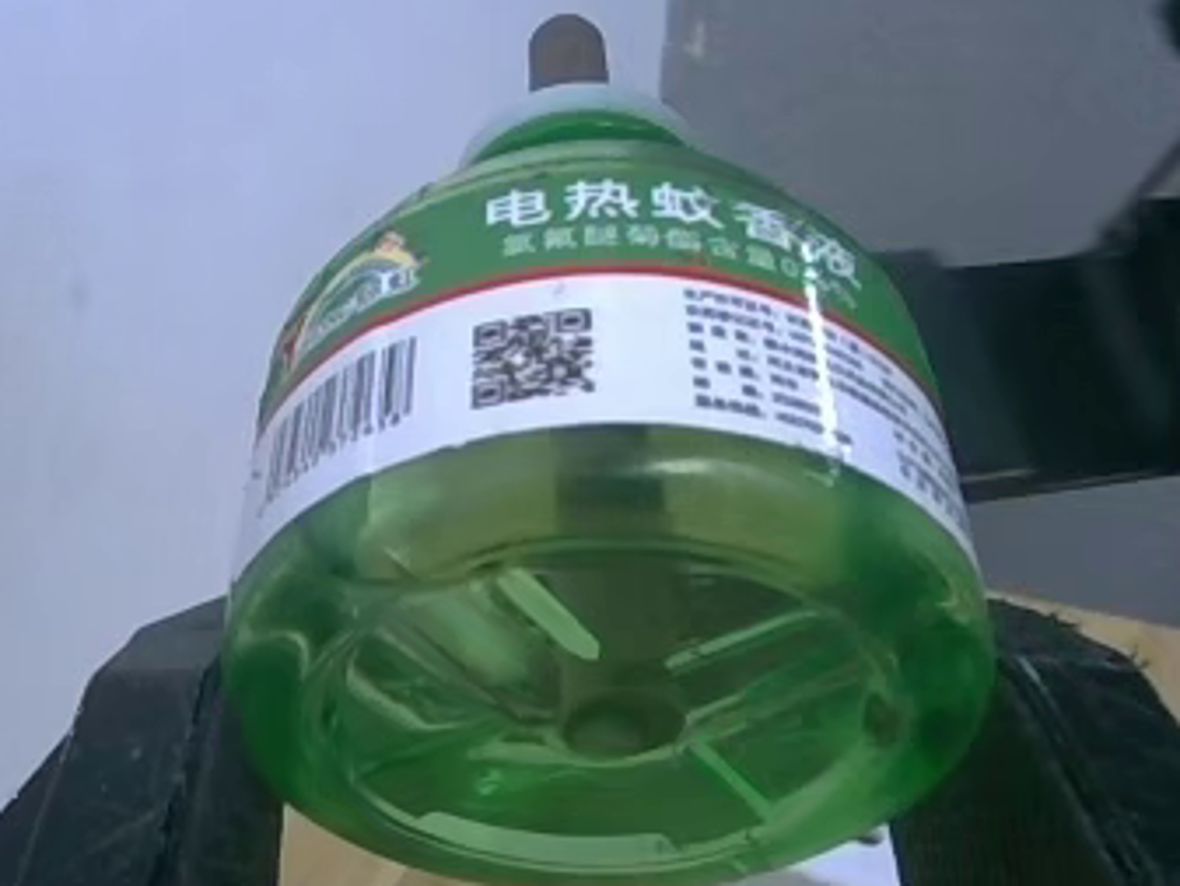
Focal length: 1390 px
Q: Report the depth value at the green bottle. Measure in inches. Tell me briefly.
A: I'd estimate 2.8 in.
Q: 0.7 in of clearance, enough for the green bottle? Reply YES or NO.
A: NO
